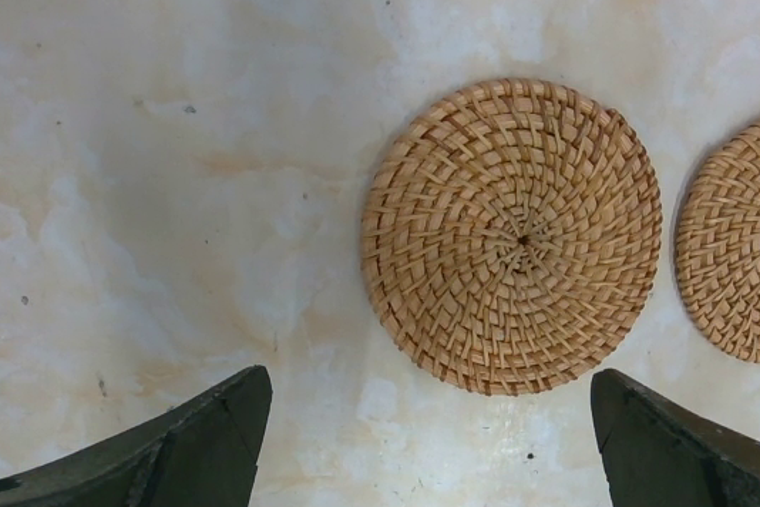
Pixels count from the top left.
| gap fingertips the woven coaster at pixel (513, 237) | 6.5 centimeters. |
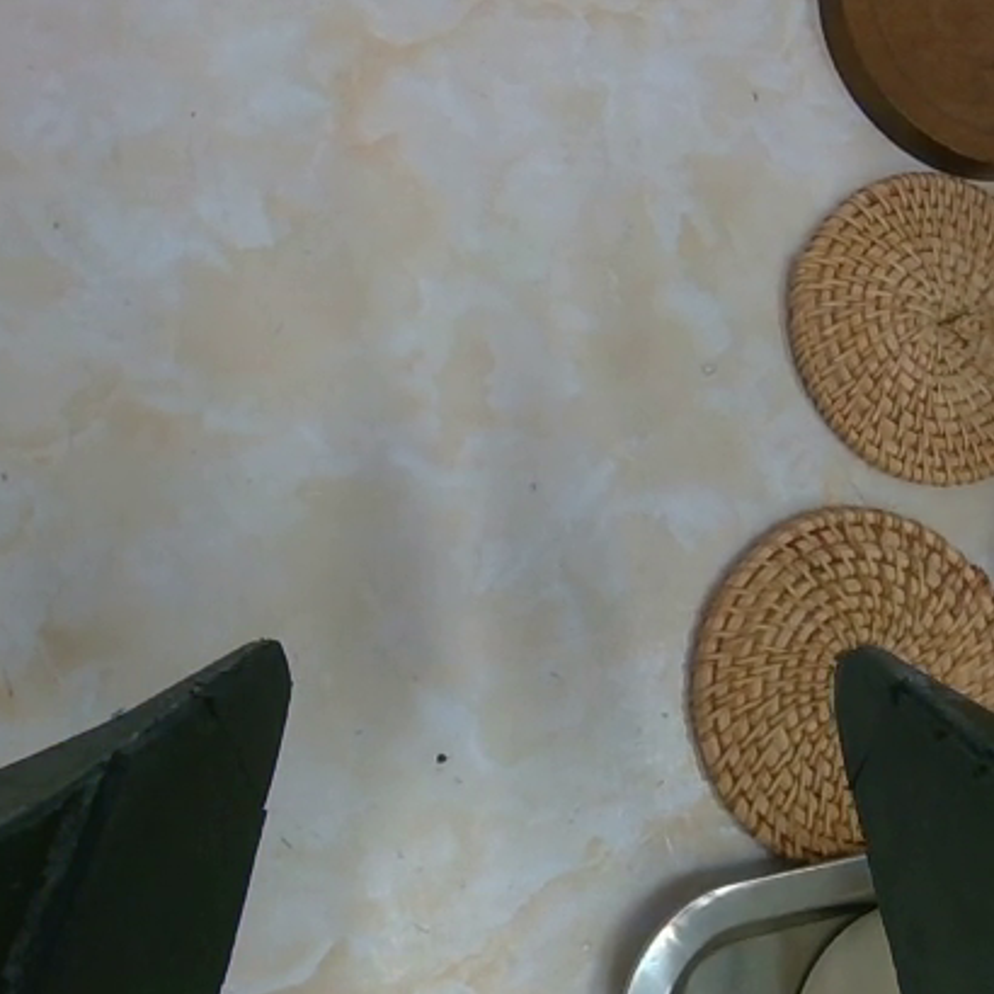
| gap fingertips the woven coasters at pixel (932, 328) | 20.0 centimeters. |
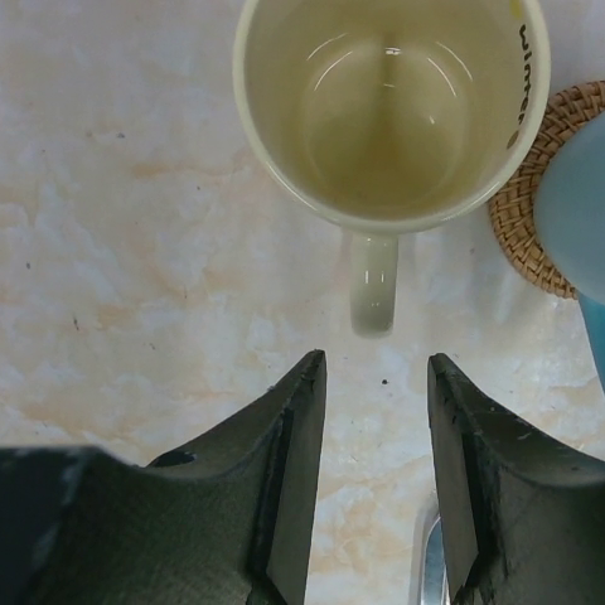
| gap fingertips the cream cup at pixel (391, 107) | 12.4 centimeters. |
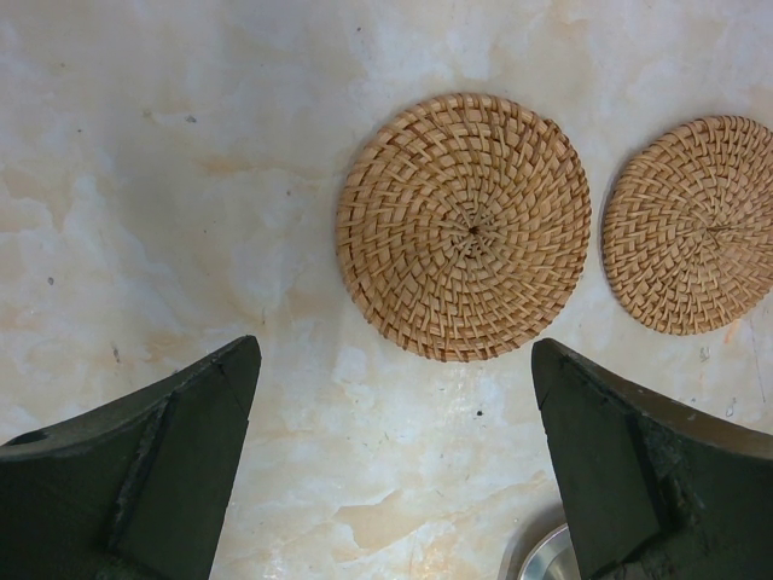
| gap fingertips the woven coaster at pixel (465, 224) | 6.5 centimeters. |
